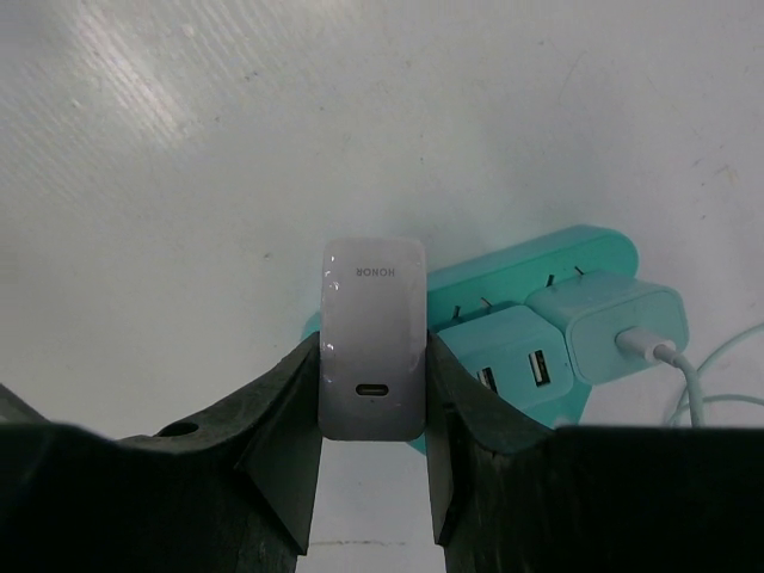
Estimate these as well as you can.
### Put a dot at the midpoint of the white charger and the plug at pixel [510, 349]: is the plug to the dot's left or right?
right

### Mirror this picture across its vertical midline: is the plug now right or left of centre?
left

